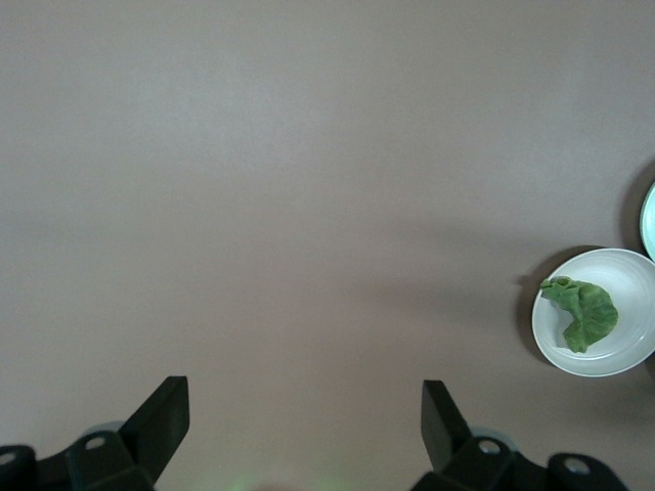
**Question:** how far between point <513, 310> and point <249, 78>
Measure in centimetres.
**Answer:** ~51.5 centimetres

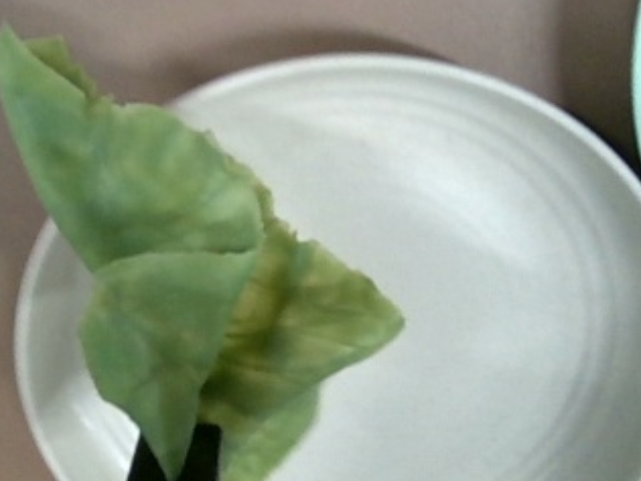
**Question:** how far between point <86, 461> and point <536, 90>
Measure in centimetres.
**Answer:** ~18.2 centimetres

